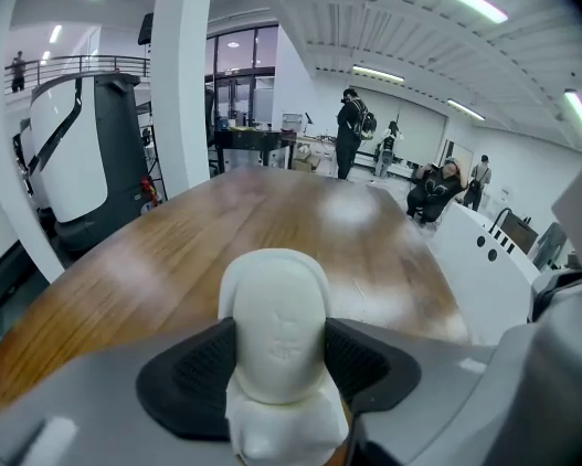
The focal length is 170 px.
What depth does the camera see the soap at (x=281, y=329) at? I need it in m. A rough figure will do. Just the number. 0.09
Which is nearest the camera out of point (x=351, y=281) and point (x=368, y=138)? point (x=351, y=281)
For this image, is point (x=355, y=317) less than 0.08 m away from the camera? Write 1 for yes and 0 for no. 0
